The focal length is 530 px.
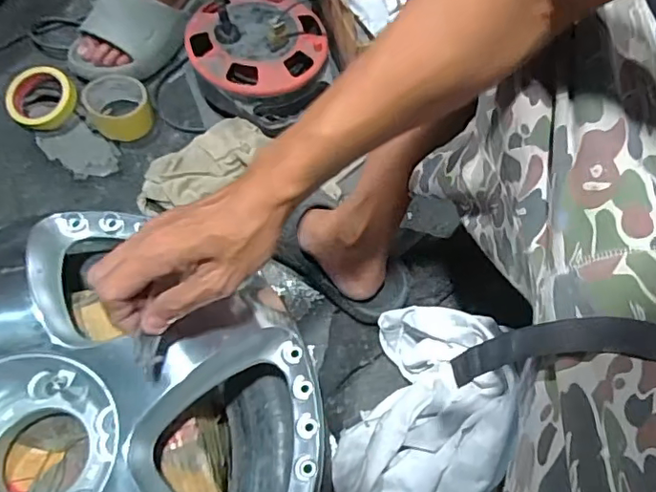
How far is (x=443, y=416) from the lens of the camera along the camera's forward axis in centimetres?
55.9

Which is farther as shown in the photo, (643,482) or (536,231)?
(536,231)

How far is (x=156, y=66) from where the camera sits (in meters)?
0.924

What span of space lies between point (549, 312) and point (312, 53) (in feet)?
2.039

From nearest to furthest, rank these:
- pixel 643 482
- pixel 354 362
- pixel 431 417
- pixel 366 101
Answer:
pixel 643 482, pixel 366 101, pixel 431 417, pixel 354 362

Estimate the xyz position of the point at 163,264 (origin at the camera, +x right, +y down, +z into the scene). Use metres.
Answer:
(-0.107, 0.013, 0.386)

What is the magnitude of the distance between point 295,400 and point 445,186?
0.821 feet

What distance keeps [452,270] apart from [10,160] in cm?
66.1

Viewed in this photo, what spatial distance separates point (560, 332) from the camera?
29.9 cm

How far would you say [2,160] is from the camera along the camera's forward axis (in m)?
0.881

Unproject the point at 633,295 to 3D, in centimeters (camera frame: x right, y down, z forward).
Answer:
(17.8, 2.9, 28.4)

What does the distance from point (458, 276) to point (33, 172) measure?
62.8 cm

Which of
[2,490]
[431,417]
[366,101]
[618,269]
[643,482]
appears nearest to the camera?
[643,482]

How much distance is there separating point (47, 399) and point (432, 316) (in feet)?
1.271

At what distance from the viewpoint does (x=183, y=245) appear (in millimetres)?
384

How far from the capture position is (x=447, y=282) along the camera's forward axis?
28.40 inches

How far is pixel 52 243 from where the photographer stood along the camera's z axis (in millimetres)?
527

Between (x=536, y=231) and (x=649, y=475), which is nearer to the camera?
(x=649, y=475)

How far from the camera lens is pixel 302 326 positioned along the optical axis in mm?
727

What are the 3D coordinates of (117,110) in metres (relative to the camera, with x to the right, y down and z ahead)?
(-0.323, -0.214, 0.935)

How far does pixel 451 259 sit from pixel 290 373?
335 mm

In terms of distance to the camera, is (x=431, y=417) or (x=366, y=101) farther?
(x=431, y=417)

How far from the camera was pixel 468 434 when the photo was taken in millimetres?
512
